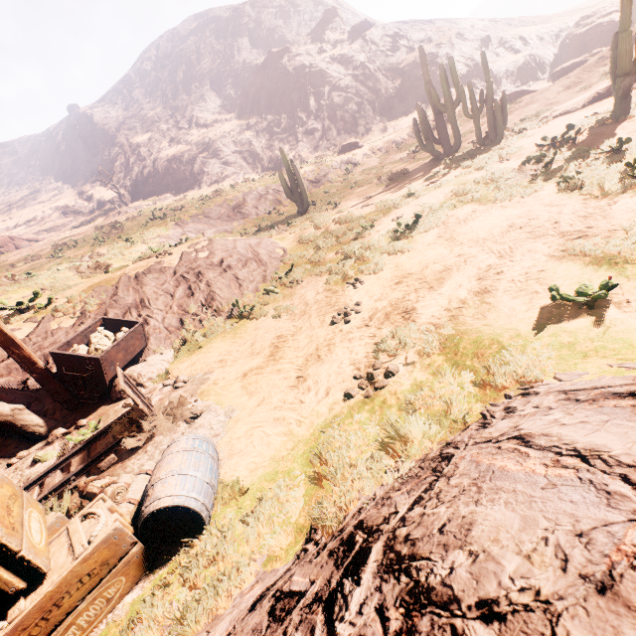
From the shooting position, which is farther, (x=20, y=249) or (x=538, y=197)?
(x=20, y=249)

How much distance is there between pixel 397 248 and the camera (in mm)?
8531

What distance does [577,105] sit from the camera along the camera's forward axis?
14.4 meters

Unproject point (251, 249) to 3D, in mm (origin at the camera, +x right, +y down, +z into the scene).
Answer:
(-2531, -2607, 12180)

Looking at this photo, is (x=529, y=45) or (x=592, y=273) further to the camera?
(x=529, y=45)

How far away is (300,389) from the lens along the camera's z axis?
4.91 meters

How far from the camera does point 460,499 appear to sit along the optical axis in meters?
1.30

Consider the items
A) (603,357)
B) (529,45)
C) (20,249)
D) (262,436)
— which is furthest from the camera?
(529,45)

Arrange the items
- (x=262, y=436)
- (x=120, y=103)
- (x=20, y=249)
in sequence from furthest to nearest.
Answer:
(x=120, y=103), (x=20, y=249), (x=262, y=436)

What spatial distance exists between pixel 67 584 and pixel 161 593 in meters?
0.74

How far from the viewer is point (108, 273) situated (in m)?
11.7

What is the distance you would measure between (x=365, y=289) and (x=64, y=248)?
106 feet

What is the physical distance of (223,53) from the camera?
67312 mm

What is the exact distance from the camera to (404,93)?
4247cm

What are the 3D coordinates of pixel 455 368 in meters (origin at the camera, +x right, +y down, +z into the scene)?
(1.72, 0.63, 3.97)

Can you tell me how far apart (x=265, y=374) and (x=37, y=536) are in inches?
136

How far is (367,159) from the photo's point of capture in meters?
30.1

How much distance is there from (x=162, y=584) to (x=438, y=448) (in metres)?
2.63

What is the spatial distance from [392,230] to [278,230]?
8.00m

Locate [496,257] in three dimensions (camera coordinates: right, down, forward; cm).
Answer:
(336, -113, 600)

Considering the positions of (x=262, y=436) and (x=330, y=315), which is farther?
(x=330, y=315)

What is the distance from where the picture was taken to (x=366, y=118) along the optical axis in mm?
43375

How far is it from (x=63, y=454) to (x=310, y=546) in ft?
17.2
